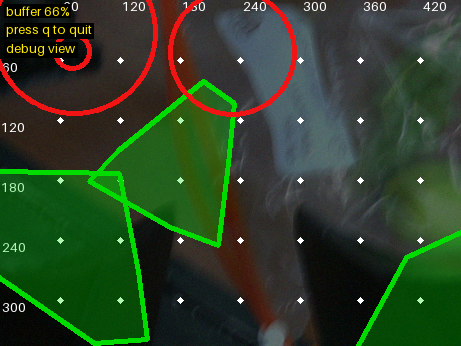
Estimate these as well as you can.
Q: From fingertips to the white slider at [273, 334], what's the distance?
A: About 9.4 cm.
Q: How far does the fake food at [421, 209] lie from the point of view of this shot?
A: About 21.6 cm.
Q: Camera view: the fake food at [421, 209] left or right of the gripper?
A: Right.
